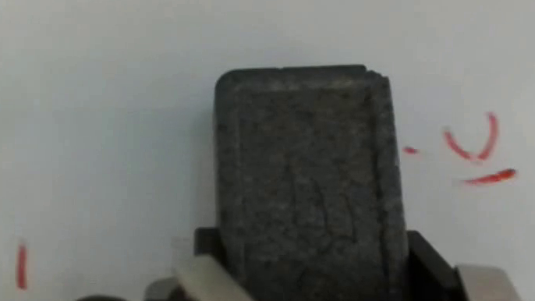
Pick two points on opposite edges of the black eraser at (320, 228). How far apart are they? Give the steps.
Physical size ≈ 4.9 cm
Endpoints: (221, 238), (404, 220)
Apparent size = √((404 − 221)² + (238 − 220)²) = 184 px
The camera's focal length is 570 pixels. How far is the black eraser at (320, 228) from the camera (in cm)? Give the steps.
Distance from the camera = focal length × physical size / apparent size = 570 × 4.9 / 184 = 15.2 cm
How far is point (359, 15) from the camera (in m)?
0.20
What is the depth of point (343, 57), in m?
0.20
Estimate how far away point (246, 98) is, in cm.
15.9
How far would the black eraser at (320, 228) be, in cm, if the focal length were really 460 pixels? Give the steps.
Distance from the camera = focal length × physical size / apparent size = 460 × 4.9 / 184 = 12.2 cm
